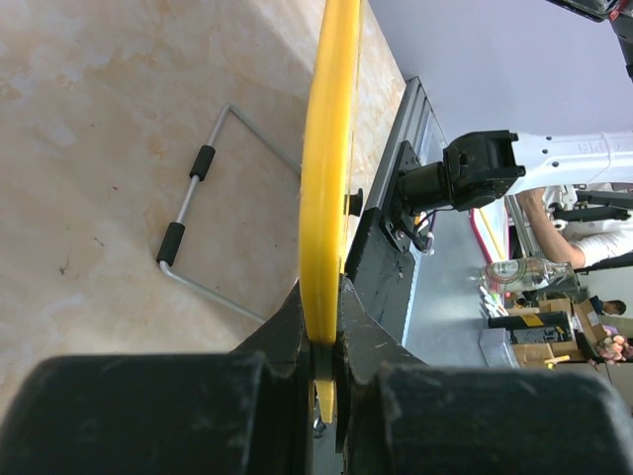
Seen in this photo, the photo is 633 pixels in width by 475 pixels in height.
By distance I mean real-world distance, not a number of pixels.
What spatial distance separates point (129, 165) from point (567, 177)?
1.565 feet

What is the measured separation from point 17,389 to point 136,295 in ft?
0.221

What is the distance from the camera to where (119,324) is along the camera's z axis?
0.677 feet

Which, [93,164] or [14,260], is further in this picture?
[93,164]

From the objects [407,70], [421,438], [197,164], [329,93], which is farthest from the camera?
[407,70]

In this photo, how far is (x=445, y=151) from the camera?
1.584 feet

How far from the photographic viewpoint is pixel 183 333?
0.776ft

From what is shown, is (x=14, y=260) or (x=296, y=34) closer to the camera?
(x=14, y=260)

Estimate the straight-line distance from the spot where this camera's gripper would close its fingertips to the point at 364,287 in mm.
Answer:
279

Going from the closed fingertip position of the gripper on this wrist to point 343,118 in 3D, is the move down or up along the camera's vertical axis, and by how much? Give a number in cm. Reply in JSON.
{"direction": "up", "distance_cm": 3.8}

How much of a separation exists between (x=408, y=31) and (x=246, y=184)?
1.779 feet

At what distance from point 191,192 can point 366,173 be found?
0.910 feet

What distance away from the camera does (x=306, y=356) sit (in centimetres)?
7.8

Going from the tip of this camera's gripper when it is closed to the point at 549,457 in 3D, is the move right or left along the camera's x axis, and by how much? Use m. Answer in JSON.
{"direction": "right", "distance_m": 0.016}

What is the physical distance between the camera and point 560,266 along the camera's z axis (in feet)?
2.378

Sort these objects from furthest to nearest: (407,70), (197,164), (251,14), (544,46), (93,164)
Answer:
(407,70)
(544,46)
(251,14)
(197,164)
(93,164)

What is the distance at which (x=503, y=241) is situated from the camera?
107.0 cm

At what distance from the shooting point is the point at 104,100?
0.222 meters

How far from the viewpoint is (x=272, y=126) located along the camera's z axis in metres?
0.348

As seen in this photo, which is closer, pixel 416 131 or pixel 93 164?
pixel 93 164

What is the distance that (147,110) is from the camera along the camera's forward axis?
0.806ft

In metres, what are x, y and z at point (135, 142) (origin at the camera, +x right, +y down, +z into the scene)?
(-0.113, -0.058, 0.234)

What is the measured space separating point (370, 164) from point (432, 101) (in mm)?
361

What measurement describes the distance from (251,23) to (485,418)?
1.285 ft

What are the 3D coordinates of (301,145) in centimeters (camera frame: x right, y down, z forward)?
(-2.0, -9.0, 38.0)

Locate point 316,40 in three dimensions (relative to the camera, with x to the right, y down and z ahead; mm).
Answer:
(-6, -230, 446)

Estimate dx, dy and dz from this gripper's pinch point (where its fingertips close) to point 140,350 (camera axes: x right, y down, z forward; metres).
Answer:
(-0.101, 0.043, 0.064)
